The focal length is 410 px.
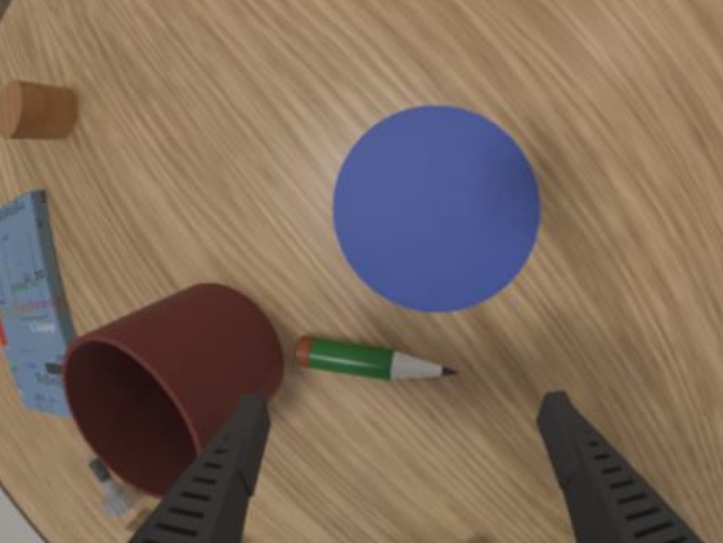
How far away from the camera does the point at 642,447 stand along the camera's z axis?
0.20 metres

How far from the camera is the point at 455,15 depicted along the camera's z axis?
0.17 metres

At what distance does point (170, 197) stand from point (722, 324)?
348 millimetres

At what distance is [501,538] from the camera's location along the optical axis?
0.780 ft

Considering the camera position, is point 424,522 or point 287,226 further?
point 424,522

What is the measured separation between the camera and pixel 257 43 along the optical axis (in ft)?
0.65

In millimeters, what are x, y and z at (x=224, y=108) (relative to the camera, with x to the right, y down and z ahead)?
(-79, -92, 210)

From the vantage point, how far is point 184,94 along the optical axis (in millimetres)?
214

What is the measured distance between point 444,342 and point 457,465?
8.6 cm

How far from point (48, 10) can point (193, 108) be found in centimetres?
21.2

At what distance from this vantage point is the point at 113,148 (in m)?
0.23

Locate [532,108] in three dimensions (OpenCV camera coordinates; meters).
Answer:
(0.084, -0.080, 0.177)

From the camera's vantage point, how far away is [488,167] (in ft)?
0.61

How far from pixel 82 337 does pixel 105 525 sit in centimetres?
38.6

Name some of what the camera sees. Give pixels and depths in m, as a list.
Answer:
- book (26, 298): 0.268 m
- cylinder (36, 112): 0.197 m
- bolt (116, 494): 0.288 m
- coaster (435, 208): 0.195 m
- marker (362, 360): 0.207 m
- mug (192, 362): 0.163 m

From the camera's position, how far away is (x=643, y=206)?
17.5 centimetres
